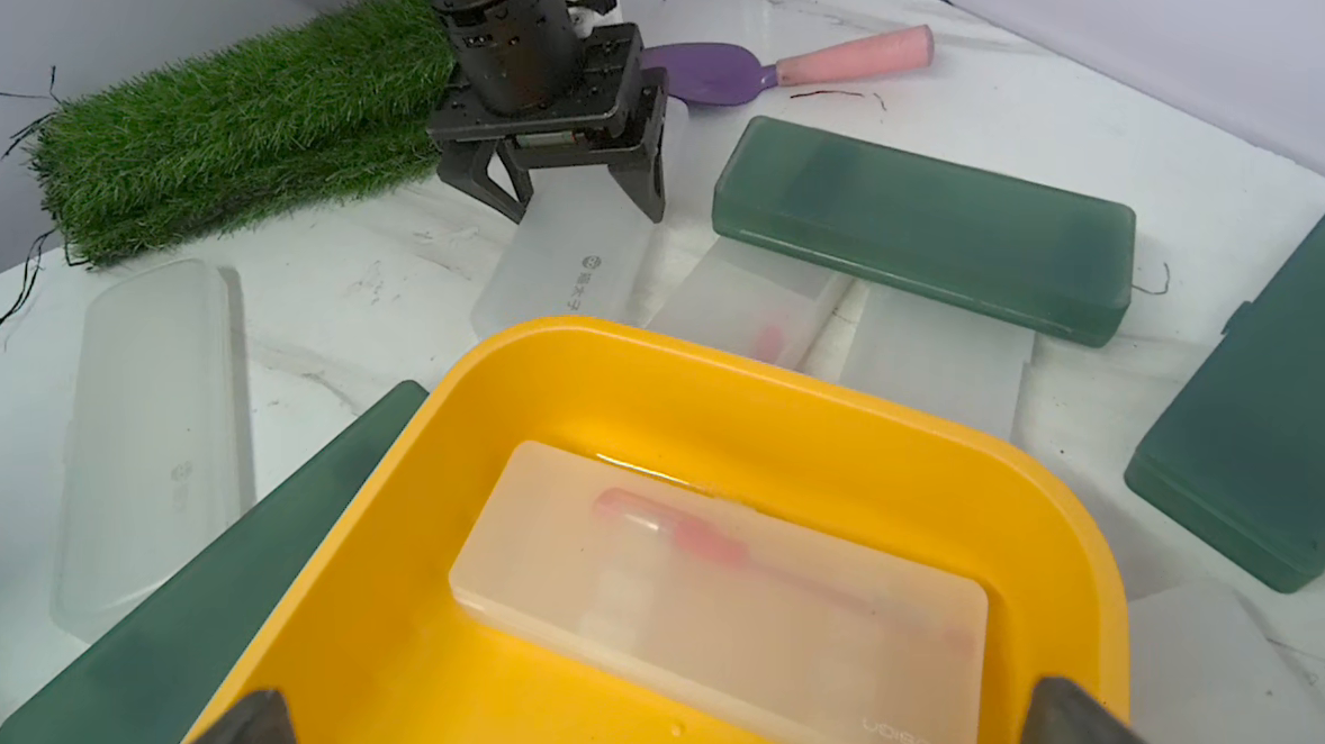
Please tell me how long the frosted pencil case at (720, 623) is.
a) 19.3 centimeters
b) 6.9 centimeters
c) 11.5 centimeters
a) 19.3 centimeters
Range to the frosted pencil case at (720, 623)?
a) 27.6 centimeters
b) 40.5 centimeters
a) 27.6 centimeters
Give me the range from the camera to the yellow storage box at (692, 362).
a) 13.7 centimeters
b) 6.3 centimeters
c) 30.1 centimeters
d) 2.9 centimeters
c) 30.1 centimeters
